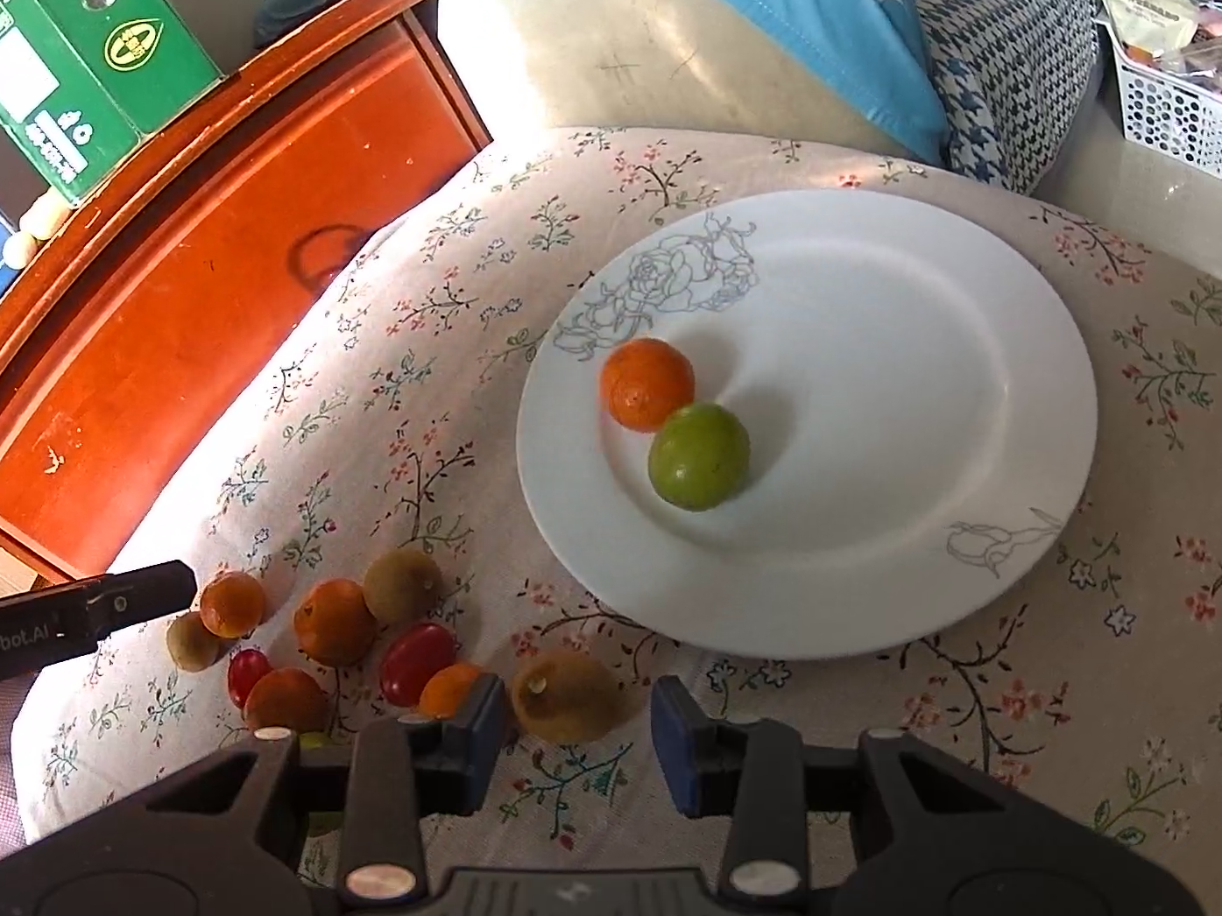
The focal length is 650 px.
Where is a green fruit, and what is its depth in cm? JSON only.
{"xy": [700, 456], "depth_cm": 18.9}
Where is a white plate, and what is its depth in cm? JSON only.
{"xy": [899, 365], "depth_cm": 19.9}
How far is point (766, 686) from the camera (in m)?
0.17
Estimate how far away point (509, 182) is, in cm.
37.7
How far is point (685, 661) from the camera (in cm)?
18.7
